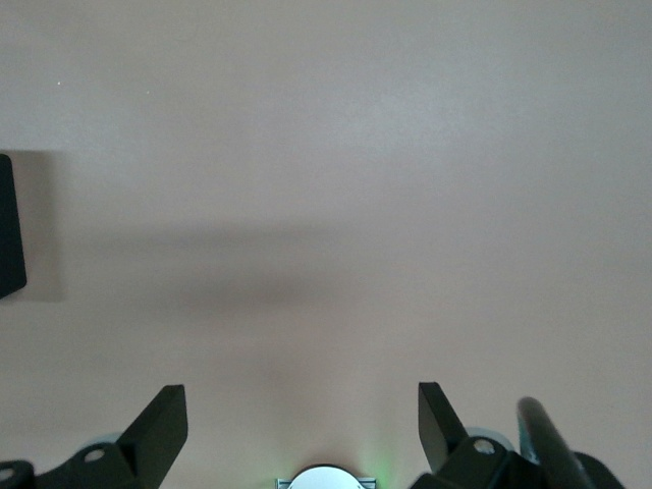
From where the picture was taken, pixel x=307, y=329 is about 673 mm away.
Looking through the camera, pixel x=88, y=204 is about 644 mm away.
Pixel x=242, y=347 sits 685 mm from the camera.
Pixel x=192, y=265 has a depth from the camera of 659 mm.
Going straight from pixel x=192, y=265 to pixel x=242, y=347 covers 167 mm.
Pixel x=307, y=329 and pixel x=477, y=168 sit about 379 mm from each other.
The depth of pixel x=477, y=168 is 608 mm.
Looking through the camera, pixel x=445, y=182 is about 614 mm away.
